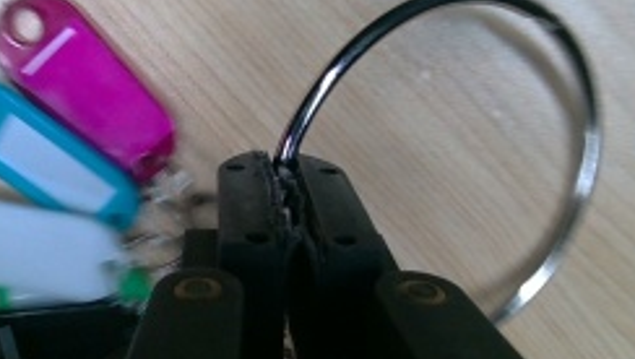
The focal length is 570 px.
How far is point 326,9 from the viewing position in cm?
12.5

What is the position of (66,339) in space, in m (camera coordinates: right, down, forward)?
(-0.057, 0.036, 0.120)

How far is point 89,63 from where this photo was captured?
0.377ft

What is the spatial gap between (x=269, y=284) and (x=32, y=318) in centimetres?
7.4

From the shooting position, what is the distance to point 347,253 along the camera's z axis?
81 millimetres

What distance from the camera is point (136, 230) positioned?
131 mm

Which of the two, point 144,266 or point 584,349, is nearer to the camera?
point 144,266

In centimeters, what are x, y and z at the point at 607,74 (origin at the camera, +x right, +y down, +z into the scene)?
(6.6, -2.4, 14.2)

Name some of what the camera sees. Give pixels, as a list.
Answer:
- large metal ring (579, 115)

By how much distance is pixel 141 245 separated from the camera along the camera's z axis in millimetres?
128

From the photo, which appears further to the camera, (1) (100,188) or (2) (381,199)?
(2) (381,199)

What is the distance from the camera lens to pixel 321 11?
0.125 metres

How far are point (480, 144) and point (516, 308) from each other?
0.156 feet

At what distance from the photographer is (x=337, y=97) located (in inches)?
5.19

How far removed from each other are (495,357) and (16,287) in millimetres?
110

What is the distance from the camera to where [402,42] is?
131mm

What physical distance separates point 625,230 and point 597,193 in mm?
14

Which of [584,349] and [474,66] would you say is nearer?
[474,66]
